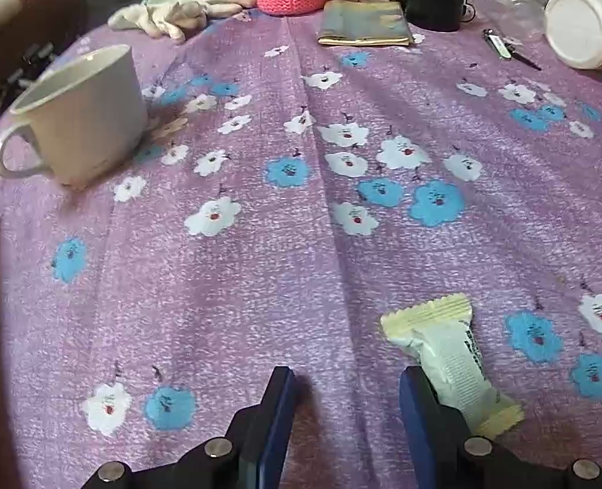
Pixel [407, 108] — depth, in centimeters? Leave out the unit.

21.0

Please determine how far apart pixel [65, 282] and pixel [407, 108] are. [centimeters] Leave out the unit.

21.9

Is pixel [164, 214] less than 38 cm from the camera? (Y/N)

Y

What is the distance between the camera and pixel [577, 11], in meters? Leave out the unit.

0.218

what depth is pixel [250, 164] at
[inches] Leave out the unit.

7.4

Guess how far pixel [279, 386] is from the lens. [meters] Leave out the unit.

0.108

